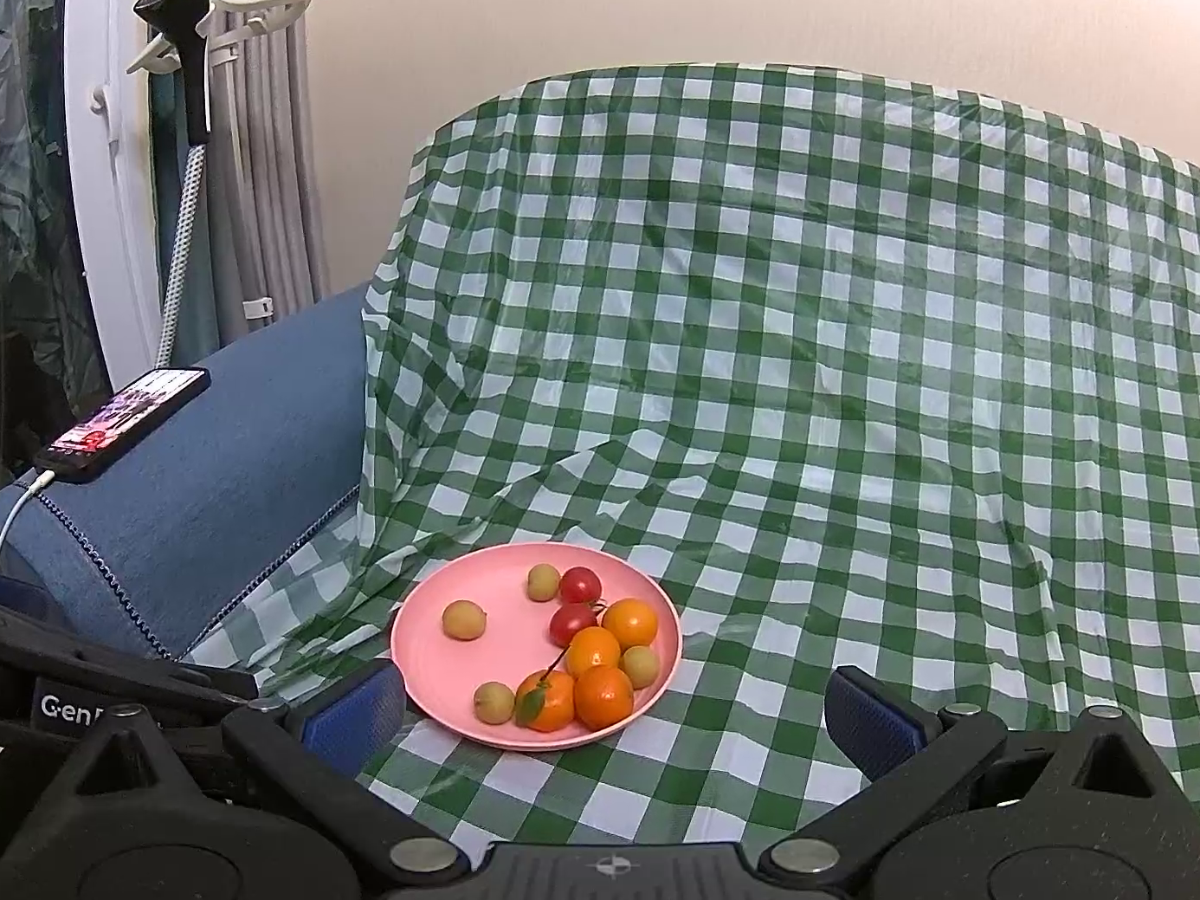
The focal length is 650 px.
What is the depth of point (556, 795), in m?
0.355
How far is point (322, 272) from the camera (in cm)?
109.2
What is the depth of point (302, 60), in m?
0.859
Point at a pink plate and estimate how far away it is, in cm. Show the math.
Pixel: (441, 671)
Endpoints: (390, 646), (679, 646)
Size in pixels = 679 − 390 = 289 px
Physical size ≈ 19.6 cm
Depth = focal length × physical size ÷ size in pixels = 650 × 19.6 ÷ 289 = 44.1 cm
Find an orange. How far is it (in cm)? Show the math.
Pixel: (601, 691)
Endpoints: (593, 667), (612, 724)
Size in pixels = √((612 − 593)² + (724 − 667)²) = 60 px
Physical size ≈ 3.6 cm
Depth = focal length × physical size ÷ size in pixels = 650 × 3.6 ÷ 60 = 39.0 cm
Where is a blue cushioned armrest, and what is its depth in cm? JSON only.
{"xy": [144, 550], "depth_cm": 34.1}
